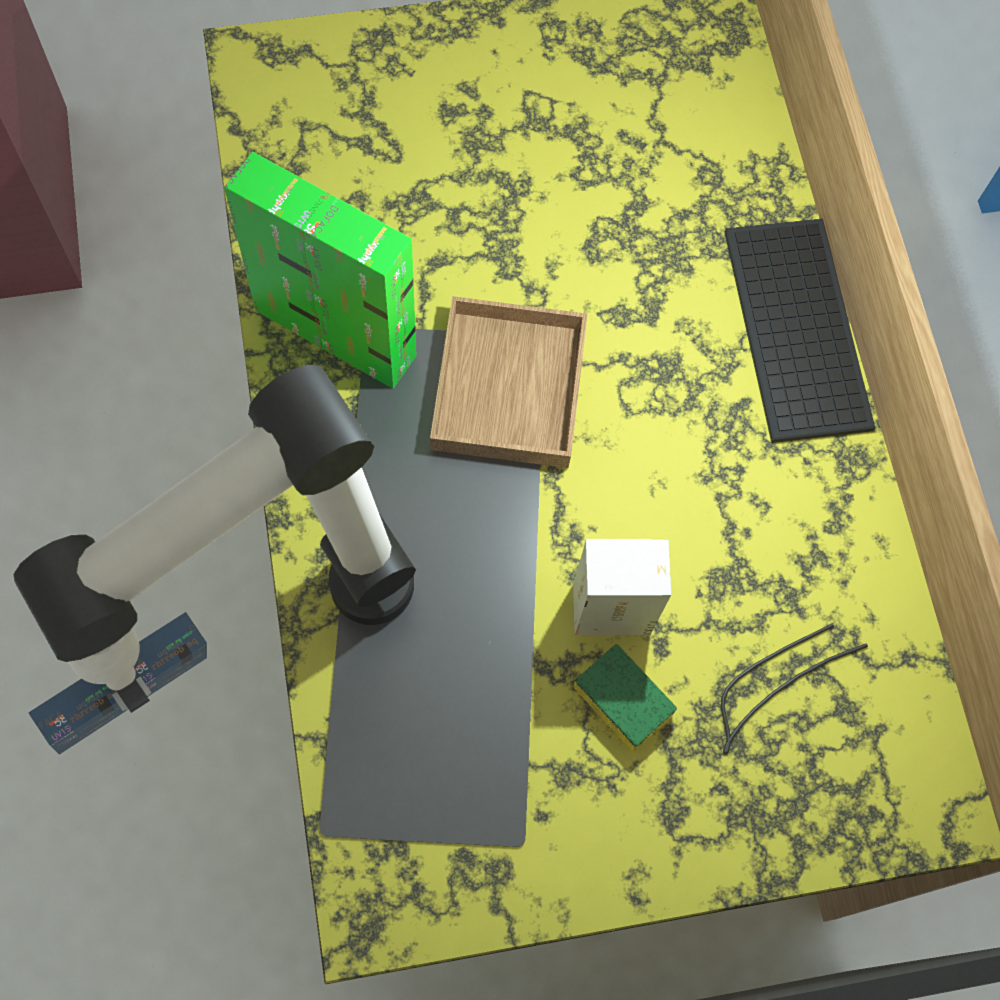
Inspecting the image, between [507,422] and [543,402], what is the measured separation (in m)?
0.05

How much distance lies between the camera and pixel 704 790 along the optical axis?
62.92 inches

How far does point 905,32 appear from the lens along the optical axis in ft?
9.86

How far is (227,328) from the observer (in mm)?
2699

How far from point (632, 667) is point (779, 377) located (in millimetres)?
425

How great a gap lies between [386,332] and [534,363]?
232 mm

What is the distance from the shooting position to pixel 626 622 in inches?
63.28

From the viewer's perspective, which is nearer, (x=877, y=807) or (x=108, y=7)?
(x=877, y=807)

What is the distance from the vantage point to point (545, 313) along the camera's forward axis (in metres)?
1.76

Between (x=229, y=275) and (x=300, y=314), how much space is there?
1.08 metres

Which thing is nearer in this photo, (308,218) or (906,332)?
(308,218)

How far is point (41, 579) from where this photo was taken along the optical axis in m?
1.19

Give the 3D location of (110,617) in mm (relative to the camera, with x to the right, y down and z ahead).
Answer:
(-326, 98, 1186)

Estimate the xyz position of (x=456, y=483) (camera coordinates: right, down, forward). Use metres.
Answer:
(-0.053, -0.020, 1.714)

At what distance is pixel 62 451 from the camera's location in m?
2.60

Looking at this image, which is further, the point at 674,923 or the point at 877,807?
the point at 674,923

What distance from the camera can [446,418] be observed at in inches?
68.53

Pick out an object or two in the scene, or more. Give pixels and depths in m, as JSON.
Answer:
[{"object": "tray", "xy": [509, 382], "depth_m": 1.761}]
